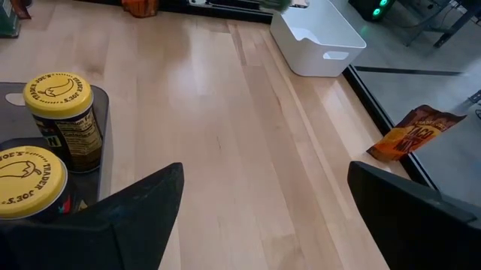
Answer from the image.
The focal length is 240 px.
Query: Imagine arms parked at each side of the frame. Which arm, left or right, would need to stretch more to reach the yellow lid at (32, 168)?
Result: Right.
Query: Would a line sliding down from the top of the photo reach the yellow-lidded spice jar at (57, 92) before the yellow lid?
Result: Yes.
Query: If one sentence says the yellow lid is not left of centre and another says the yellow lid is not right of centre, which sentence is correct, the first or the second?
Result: The second.
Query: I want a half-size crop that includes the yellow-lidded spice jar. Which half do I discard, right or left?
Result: Right.
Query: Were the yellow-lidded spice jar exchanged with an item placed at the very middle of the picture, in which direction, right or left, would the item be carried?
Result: Left.
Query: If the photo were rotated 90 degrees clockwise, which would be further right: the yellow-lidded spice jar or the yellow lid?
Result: The yellow-lidded spice jar.
